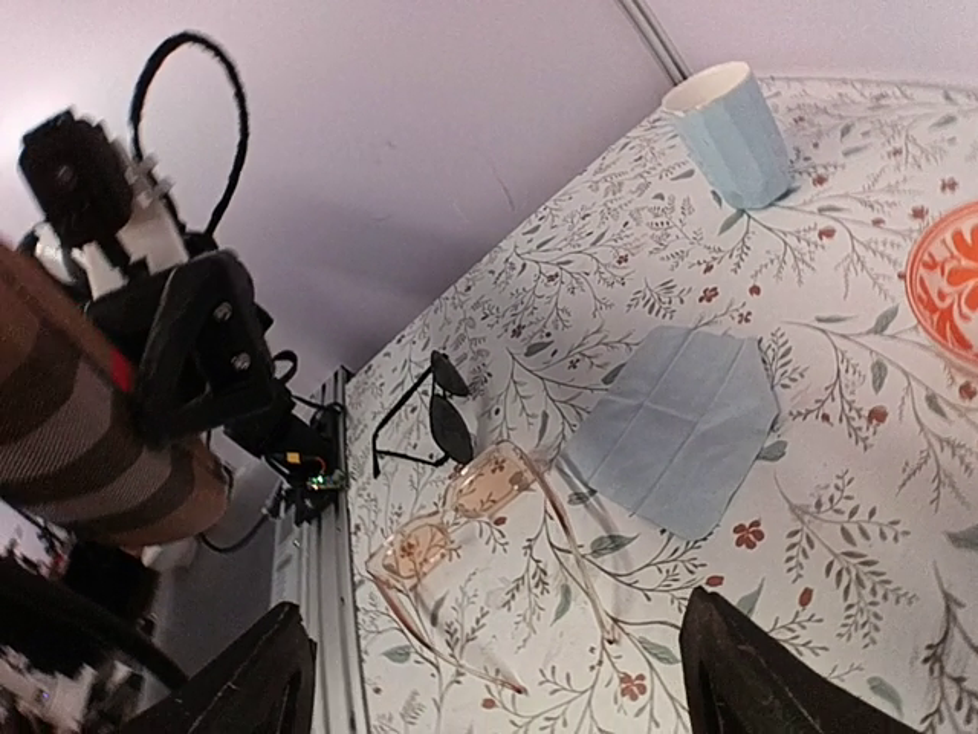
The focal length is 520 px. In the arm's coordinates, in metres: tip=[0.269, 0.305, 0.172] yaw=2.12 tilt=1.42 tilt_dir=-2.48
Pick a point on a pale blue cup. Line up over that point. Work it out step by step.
Pale blue cup: at (734, 130)
Spot straight below the gripper: (736, 726)
Offset right in the picture ≈ 0.169 m
Offset up in the picture ≈ 0.327 m
Picture right, in the arm's axes = (cos(yaw), sin(yaw)) = (cos(2.12), sin(2.12)) = (-0.522, 0.853)
Picture up, in the arm's axes = (-sin(yaw), cos(yaw)) = (-0.853, -0.522)
Move = offset right × picture right + offset up × picture up = 0.169 × (-0.522, 0.853) + 0.327 × (-0.853, -0.522) = (-0.367, -0.027) m
New position = tip + move = (0.269, 0.305) + (-0.367, -0.027) = (-0.098, 0.278) m
Distance to move = √((-0.367)² + (-0.027)²) = 0.368 m
Lined up to begin with (within 0.02 m)? 0.368 ≥ 0.02, so no
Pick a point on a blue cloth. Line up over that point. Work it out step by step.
Blue cloth: at (679, 428)
Spot straight below the gripper: (736, 726)
Offset right in the picture ≈ 0.018 m, after correcting for the viewing angle (in raw pixels, the point is left of the landing spot)
Offset up in the picture ≈ 0.182 m
Picture right, in the arm's axes = (cos(yaw), sin(yaw)) = (cos(2.12), sin(2.12)) = (-0.522, 0.853)
Picture up, in the arm's axes = (-sin(yaw), cos(yaw)) = (-0.853, -0.522)
Move = offset right × picture right + offset up × picture up = 0.018 × (-0.522, 0.853) + 0.182 × (-0.853, -0.522) = (-0.165, -0.080) m
New position = tip + move = (0.269, 0.305) + (-0.165, -0.080) = (0.104, 0.225) m
Distance to move = √((-0.165)² + (-0.080)²) = 0.183 m
Lined up to begin with (within 0.02 m)? 0.183 ≥ 0.02, so no
